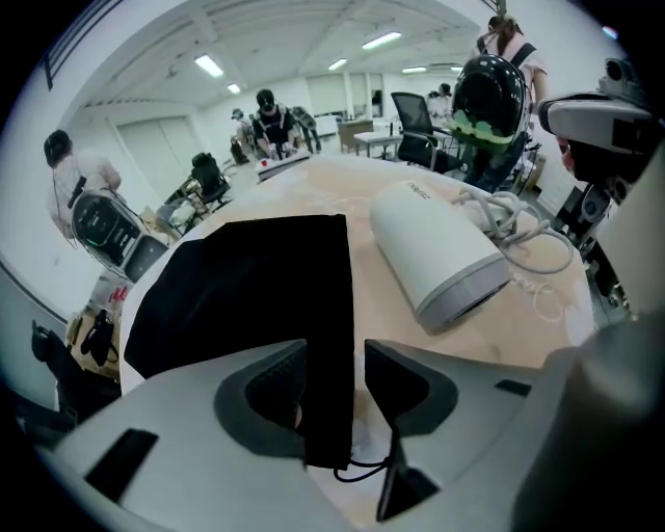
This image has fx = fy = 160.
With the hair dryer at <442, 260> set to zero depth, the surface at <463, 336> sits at 21mm.
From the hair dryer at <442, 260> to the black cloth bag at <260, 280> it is 160mm.
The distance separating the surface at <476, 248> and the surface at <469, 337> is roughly 82mm.
